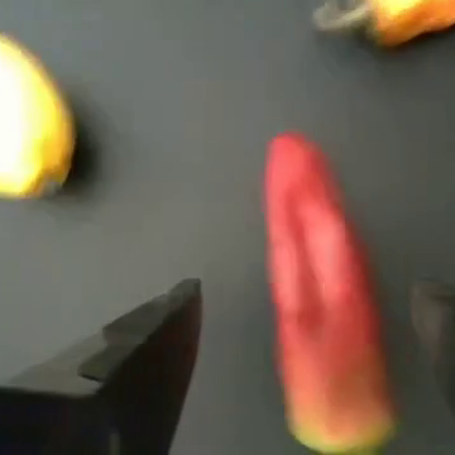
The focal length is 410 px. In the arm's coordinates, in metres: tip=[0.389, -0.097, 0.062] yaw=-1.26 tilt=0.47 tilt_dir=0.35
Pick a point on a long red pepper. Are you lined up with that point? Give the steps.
Long red pepper: at (341, 418)
Going straight down, the gripper lands at: (298, 297)
Gap right in the image ~ 0.014 m
Gap up in the image ~ -0.041 m
Image right, in the arm's axes = (cos(yaw), sin(yaw)) = (cos(-1.26), sin(-1.26)) = (0.306, -0.952)
Image up, in the arm's axes = (-sin(yaw), cos(yaw)) = (0.952, 0.306)
Move = gap right * image right + gap up * image up = 0.014 * (0.306, -0.952) + (-0.041) * (0.952, 0.306) = (-0.035, -0.026) m
Target = tip + move = (0.389, -0.097) + (-0.035, -0.026) = (0.354, -0.123) m
Length of the move = sqrt((-0.035)**2 + (-0.026)**2) = 0.044 m
Lined up (within 0.02 m)? 0.044 >= 0.02, so no
